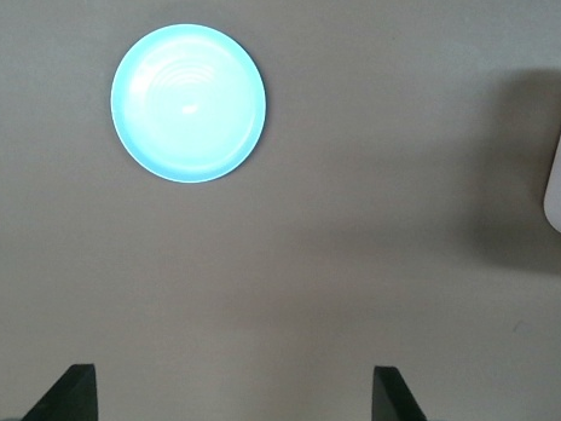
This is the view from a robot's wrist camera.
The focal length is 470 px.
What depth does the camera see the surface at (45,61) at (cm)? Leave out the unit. 56.4
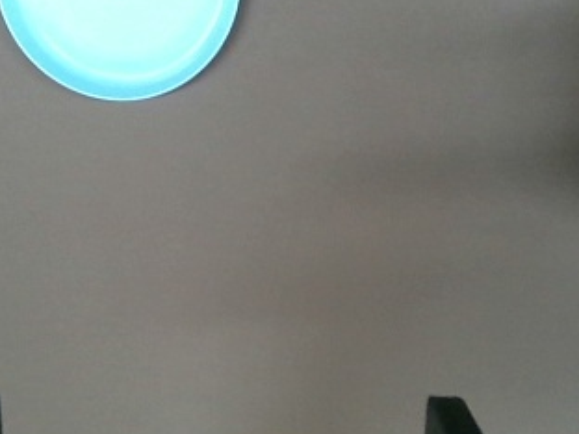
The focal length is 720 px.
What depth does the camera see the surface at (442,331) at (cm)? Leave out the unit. 63.5
